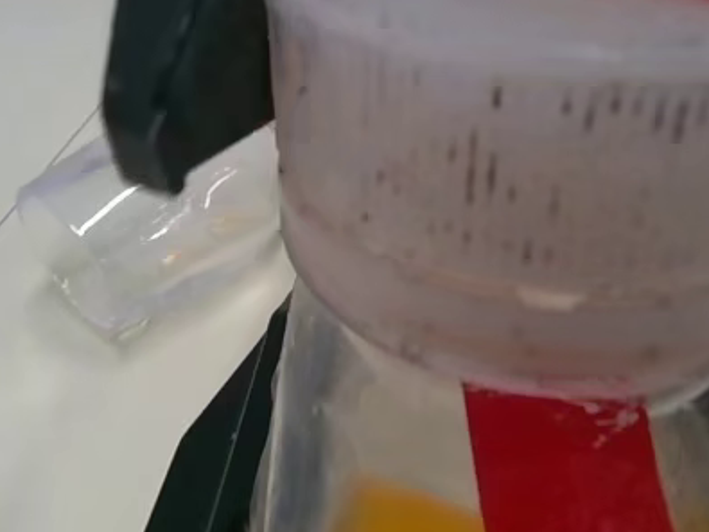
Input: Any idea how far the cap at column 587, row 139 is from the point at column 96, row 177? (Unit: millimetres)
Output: Straight line: 258 millimetres.
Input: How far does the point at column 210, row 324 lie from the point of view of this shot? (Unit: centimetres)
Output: The depth is 27 centimetres.
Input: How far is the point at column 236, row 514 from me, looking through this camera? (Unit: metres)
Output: 0.06 metres from the camera.
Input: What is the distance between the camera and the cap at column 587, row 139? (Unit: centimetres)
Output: It's about 6 centimetres away.
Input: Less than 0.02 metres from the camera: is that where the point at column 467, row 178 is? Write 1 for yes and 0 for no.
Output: 0
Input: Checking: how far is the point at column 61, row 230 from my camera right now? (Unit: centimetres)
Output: Approximately 28 centimetres.
